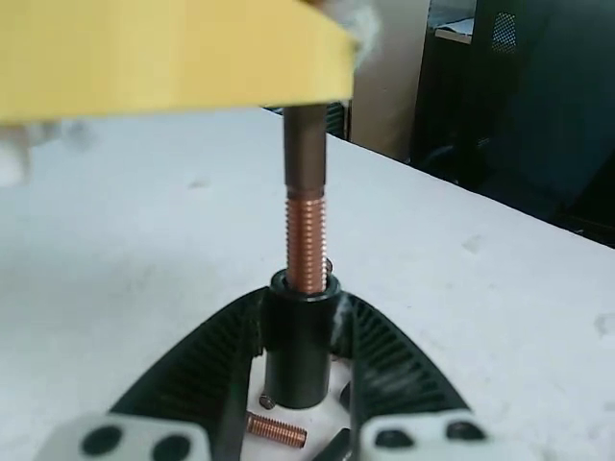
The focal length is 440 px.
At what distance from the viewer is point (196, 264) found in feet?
1.046

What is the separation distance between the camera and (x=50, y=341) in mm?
250

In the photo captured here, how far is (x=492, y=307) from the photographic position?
0.307 metres

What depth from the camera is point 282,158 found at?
1.515 feet

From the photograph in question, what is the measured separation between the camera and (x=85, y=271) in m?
0.300

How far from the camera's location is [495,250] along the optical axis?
364 millimetres

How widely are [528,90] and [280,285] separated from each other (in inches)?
16.33

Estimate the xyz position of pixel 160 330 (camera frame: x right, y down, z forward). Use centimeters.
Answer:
(-8.6, 6.5, 26.5)

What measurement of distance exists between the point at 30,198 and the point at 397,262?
0.304 metres

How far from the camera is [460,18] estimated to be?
119.6cm

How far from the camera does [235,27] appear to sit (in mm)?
65

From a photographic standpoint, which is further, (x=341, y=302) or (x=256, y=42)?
(x=341, y=302)

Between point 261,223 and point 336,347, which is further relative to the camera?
point 261,223

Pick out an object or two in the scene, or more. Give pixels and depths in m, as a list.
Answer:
- black sleeve (298, 351): 0.115 m

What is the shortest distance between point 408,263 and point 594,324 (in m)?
0.131

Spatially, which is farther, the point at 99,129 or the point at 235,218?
the point at 99,129

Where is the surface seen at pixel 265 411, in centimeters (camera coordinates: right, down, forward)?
(-2.0, 9.8, 22.7)

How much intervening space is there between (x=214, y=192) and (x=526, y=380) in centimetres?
28.2
